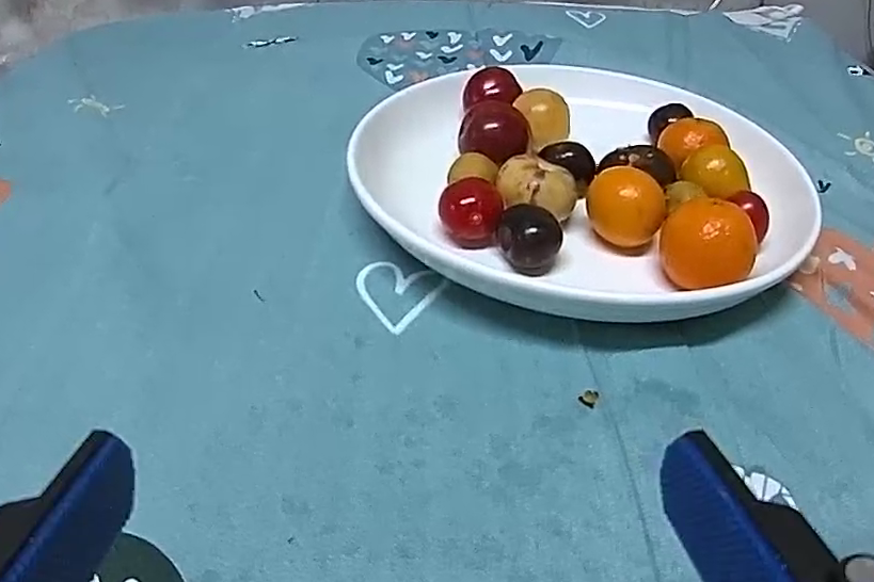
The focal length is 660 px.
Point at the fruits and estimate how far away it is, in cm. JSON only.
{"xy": [609, 189], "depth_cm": 29.8}
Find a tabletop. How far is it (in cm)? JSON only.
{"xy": [288, 424], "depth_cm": 23.4}
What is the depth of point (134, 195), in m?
0.369
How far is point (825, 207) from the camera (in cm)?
33.7
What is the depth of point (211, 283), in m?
0.302
